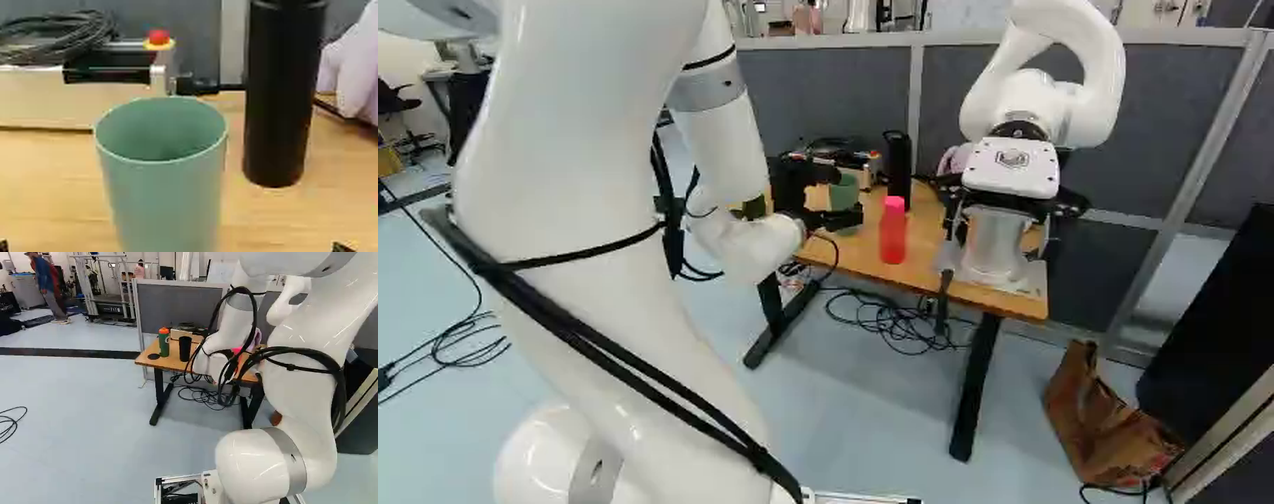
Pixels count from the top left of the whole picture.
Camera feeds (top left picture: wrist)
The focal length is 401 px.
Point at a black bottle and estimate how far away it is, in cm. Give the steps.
Pixel: (284, 59)
Edge pixels: (247, 41), (320, 54)
Apparent span = √((320 − 247)² + (54 − 41)²) = 74 px
Actual span ≈ 6.8 cm
Depth = focal length × actual span ÷ apparent span = 401 × 6.8 ÷ 74 = 36.8 cm
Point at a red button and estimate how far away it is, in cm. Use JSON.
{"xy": [158, 39], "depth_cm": 57.4}
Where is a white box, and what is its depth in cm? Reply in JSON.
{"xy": [14, 94], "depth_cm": 54.2}
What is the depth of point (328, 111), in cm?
58.7
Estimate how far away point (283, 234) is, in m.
0.391
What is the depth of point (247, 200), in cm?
43.6
